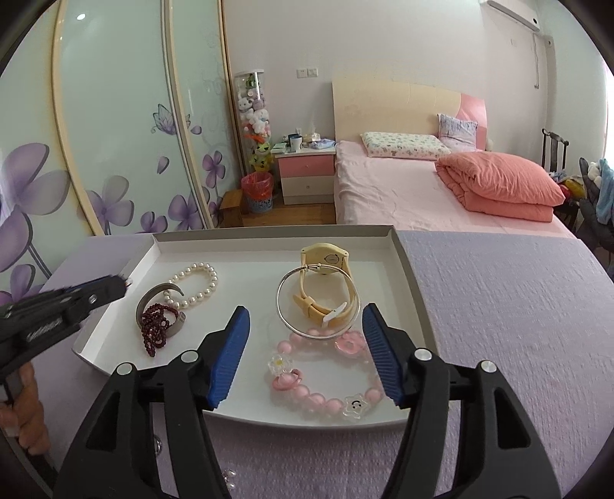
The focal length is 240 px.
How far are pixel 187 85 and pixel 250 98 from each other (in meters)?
0.592

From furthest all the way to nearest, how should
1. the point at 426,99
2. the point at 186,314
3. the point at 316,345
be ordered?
the point at 426,99 > the point at 186,314 > the point at 316,345

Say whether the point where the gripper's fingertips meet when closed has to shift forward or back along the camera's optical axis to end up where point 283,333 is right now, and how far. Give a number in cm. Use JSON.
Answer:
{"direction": "forward", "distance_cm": 6.7}

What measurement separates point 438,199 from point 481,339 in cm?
104.9

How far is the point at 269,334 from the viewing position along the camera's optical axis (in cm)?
19.6

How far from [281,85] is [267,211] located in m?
1.133

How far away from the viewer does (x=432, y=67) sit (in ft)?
4.578

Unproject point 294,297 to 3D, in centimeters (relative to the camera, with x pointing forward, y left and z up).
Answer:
(20.4, 1.0, -4.2)

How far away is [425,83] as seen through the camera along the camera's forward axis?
150.5 cm

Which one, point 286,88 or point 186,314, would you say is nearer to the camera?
point 186,314

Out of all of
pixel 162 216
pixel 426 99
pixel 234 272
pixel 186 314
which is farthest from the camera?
pixel 426 99

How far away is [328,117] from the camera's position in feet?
5.995

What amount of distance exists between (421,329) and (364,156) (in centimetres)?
159.8

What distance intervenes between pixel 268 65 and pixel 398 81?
1.126 metres

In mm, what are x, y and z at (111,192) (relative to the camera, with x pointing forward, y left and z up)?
(720, 818, 240)

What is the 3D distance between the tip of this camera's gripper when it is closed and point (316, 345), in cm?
6.7

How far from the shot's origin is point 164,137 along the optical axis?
40.64 inches

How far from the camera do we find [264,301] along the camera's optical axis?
0.747 ft

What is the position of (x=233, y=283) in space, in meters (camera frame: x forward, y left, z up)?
(0.249, 0.079, -0.037)

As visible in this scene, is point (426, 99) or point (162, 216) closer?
point (162, 216)

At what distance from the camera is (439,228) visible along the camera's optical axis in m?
0.832

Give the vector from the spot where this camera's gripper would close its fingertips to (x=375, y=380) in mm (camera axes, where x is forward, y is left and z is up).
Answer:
(20, -50, -60)

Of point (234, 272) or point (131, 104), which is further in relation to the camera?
point (131, 104)

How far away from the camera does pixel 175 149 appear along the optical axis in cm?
114.3

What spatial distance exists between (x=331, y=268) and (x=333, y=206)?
5.683 ft

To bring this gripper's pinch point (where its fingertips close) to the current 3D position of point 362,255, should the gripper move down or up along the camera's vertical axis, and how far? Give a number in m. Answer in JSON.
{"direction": "up", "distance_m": 0.030}

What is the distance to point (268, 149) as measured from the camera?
1856 mm
